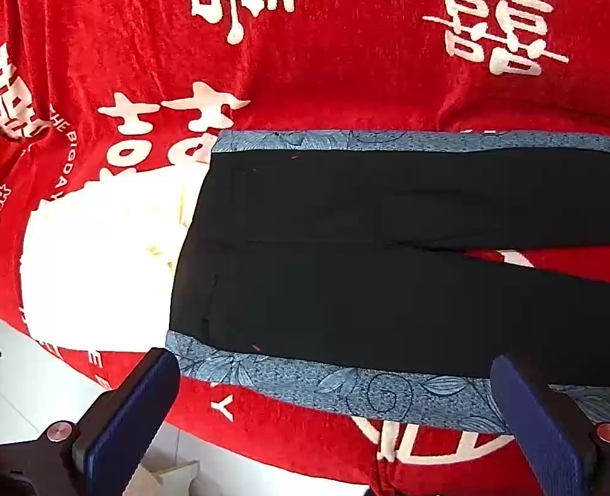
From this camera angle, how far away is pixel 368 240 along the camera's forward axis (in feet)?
1.477

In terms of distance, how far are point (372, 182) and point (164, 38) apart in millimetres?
404

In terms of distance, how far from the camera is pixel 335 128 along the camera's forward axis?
0.543 meters

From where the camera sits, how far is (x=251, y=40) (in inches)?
18.78

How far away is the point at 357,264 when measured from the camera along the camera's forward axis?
17.44 inches

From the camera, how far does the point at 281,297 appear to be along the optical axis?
1.485ft

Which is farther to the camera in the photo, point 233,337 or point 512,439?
point 233,337

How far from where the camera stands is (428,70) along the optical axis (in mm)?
467

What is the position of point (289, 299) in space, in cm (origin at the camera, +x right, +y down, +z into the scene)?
(-1.9, 6.1, 44.9)

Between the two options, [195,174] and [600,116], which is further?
[195,174]

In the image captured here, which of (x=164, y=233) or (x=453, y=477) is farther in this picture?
(x=164, y=233)

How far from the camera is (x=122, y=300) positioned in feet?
1.784

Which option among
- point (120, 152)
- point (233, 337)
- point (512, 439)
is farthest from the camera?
point (120, 152)

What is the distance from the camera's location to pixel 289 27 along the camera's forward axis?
450 millimetres

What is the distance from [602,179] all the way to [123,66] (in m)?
0.780

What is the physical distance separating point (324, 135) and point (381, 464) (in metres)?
0.450

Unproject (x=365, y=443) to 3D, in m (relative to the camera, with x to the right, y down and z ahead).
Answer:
(0.068, 0.232, 0.403)

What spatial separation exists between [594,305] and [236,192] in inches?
19.05

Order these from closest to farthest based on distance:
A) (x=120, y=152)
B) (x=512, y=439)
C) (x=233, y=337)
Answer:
(x=512, y=439) < (x=233, y=337) < (x=120, y=152)

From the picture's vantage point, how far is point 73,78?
0.636m

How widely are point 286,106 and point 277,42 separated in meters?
0.114

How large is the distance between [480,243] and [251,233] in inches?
11.31

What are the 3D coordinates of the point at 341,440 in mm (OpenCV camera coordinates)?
(41, 232, 411)
